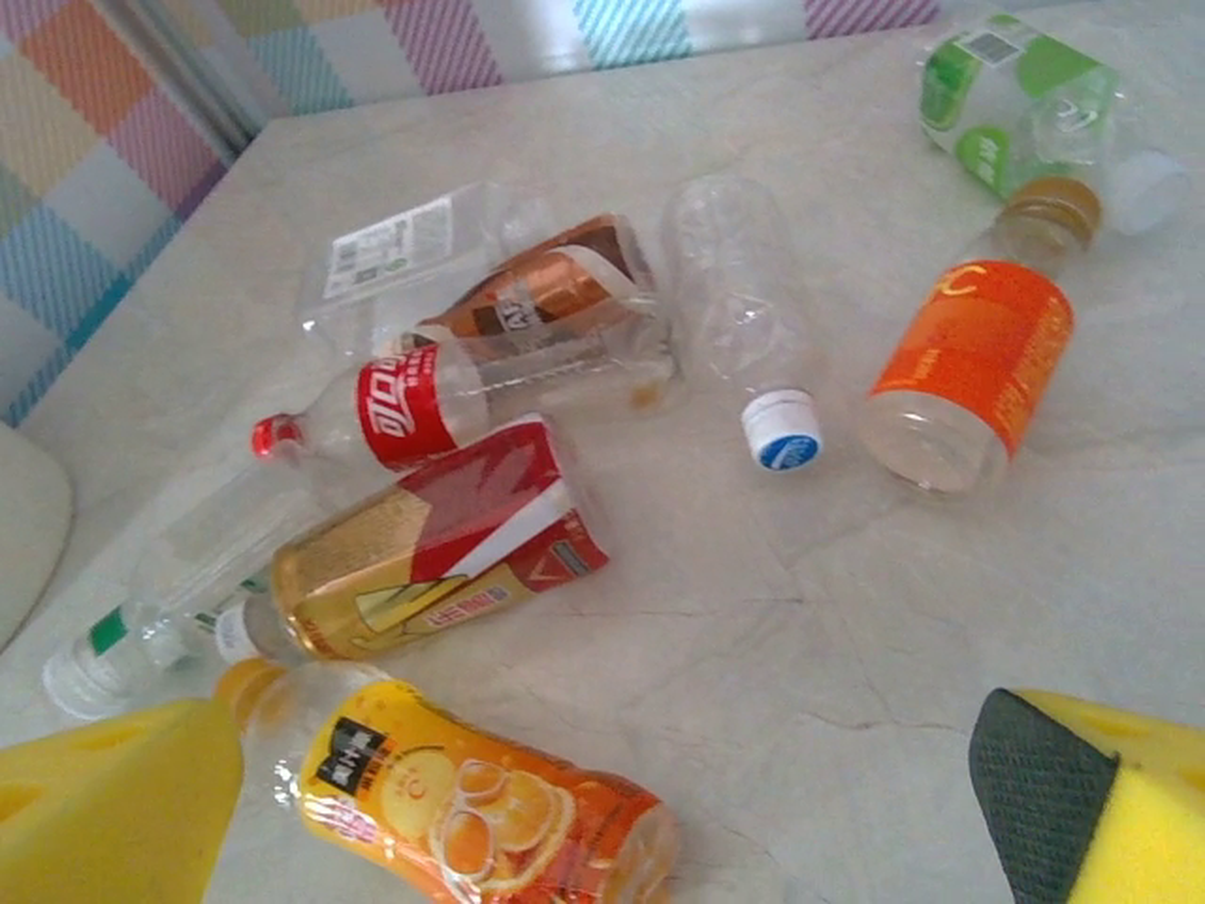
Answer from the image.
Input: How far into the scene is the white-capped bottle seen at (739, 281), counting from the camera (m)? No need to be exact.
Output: 0.33m
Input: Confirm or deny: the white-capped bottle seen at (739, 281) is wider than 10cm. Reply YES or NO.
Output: NO
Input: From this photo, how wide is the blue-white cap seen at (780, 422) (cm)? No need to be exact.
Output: 3cm
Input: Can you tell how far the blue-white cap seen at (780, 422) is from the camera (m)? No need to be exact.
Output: 0.30m
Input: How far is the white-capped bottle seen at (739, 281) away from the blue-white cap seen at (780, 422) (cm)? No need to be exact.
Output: 7cm
